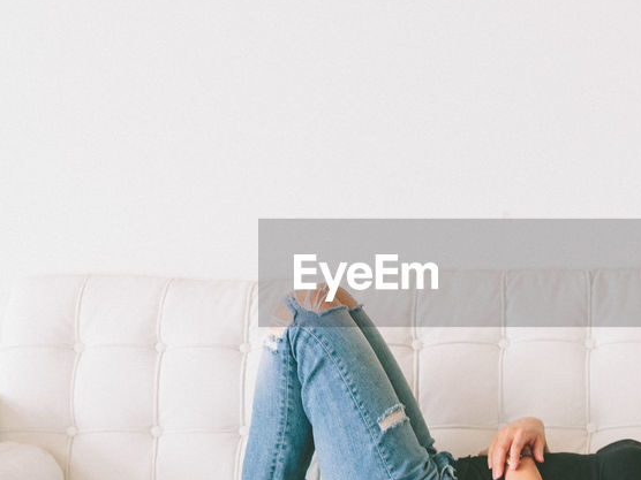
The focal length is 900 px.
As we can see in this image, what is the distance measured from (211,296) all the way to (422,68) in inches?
29.3

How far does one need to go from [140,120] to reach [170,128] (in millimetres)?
75

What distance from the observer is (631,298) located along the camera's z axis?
1.91 metres

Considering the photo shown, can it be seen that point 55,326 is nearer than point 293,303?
No

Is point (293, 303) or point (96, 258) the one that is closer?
point (293, 303)

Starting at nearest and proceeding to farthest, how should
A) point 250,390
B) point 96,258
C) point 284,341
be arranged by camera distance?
point 284,341
point 250,390
point 96,258

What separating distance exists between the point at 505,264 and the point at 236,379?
2.31 ft

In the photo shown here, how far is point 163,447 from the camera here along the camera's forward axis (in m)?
1.98

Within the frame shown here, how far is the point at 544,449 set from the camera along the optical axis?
1639 mm

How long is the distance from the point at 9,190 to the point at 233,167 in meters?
0.55

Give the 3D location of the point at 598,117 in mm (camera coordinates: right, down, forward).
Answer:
(679, -301, 2131)

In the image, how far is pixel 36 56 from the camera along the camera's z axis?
2.37m

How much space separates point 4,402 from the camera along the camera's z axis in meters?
2.06

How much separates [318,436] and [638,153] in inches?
42.6

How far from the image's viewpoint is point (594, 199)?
7.01 ft

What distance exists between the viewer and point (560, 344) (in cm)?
189

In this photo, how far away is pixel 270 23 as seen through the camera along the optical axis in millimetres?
2271

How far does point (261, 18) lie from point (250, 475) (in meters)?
1.13

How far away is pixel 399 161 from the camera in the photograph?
2.22 m

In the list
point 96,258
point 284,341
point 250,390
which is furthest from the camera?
point 96,258

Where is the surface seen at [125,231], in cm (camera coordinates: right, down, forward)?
(-47, -2, 233)

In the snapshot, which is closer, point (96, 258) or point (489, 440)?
point (489, 440)

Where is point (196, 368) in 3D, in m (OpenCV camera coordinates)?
(-0.26, 0.28, 2.00)
